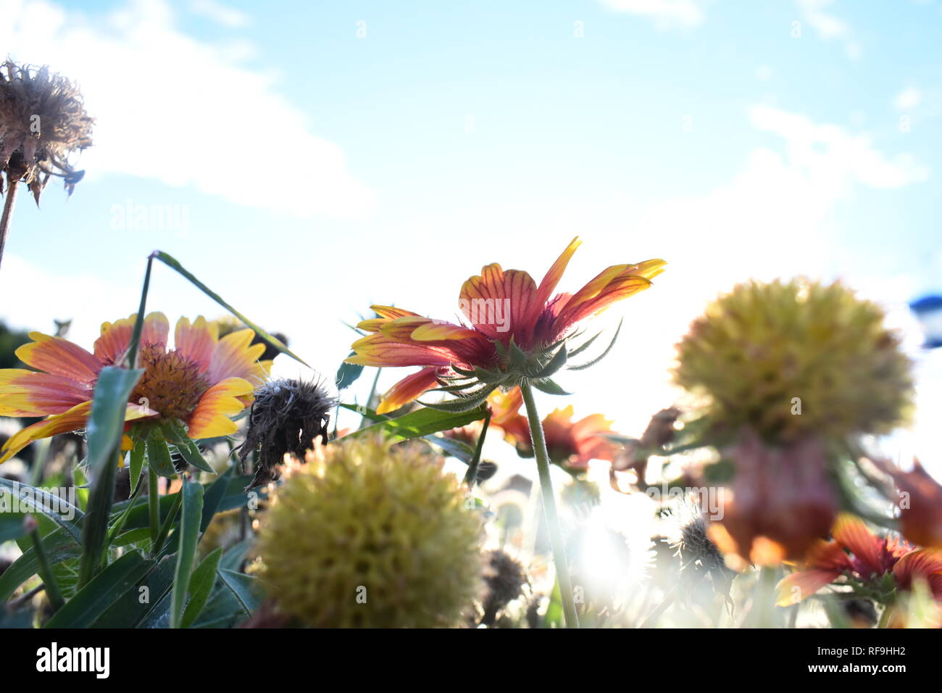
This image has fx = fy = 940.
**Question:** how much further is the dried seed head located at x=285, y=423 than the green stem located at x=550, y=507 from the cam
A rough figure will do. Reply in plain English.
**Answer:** It's 4 centimetres deeper.

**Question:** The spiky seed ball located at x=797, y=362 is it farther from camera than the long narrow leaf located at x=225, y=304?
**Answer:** nope

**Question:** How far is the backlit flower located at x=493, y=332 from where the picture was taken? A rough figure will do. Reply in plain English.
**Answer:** I'd say 19 centimetres.

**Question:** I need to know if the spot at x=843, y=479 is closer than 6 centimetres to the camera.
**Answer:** nope

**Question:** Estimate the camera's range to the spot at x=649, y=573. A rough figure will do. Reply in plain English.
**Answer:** 28 centimetres or so.

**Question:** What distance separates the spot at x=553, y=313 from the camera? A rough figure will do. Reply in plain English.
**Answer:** It's roughly 20 centimetres from the lens.

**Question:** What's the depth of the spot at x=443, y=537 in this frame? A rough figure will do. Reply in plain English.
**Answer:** Roughly 14 centimetres.

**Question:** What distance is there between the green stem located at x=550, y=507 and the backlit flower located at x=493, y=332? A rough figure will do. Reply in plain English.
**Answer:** Just about 4 centimetres.

